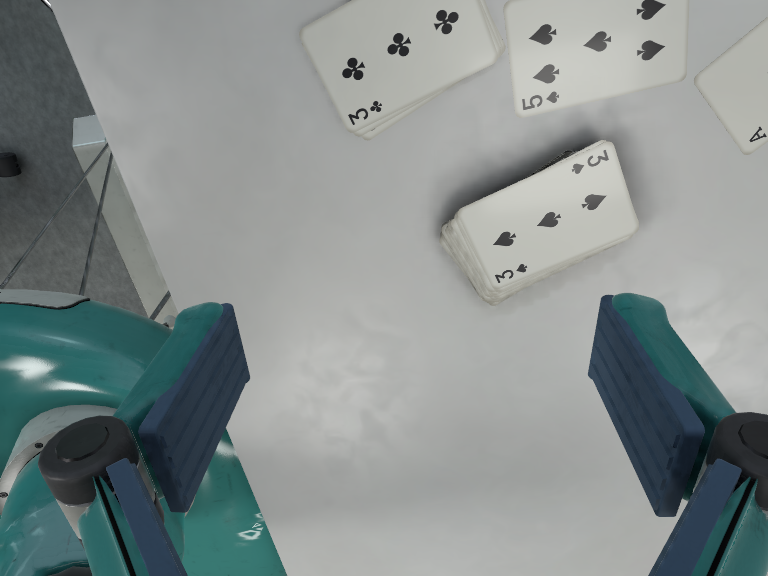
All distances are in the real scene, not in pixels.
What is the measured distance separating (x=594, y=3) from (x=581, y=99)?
45 mm

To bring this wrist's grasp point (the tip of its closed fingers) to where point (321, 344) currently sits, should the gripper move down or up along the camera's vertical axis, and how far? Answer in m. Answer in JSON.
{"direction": "down", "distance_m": 0.025}

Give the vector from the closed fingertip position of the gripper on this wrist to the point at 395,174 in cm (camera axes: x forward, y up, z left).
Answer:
(17.4, 8.0, 0.1)

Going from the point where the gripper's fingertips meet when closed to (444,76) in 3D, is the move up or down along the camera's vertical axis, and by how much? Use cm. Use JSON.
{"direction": "up", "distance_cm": 12.5}

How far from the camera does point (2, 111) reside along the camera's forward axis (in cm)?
121.2

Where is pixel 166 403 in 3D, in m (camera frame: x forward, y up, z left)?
(0.104, -0.022, 0.042)

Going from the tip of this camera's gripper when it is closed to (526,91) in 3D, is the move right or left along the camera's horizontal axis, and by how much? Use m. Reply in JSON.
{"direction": "right", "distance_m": 0.068}

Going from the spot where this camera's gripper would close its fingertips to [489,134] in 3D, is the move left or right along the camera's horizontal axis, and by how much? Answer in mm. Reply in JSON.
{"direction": "right", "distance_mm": 51}

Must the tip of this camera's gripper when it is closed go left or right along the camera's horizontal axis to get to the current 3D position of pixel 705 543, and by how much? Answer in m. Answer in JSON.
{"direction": "right", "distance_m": 0.036}

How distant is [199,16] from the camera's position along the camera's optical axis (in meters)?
0.272

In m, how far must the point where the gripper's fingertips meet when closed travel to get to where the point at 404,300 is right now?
0.215

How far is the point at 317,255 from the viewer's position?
33.7cm

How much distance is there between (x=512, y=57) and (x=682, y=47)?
0.085 m

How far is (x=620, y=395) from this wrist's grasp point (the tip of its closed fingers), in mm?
49

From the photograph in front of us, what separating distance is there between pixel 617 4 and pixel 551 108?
0.055 meters

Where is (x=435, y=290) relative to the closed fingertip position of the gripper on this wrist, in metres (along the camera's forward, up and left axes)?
(0.211, 0.012, -0.026)

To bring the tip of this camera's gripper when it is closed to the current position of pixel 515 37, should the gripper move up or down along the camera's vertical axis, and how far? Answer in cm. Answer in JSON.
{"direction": "up", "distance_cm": 14.2}

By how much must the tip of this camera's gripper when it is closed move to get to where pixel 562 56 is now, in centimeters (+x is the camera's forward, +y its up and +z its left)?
(13.9, 13.4, -8.5)

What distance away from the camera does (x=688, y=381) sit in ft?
0.325

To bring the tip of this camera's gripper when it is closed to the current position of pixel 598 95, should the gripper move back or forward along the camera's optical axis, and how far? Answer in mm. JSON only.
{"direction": "forward", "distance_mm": 148}
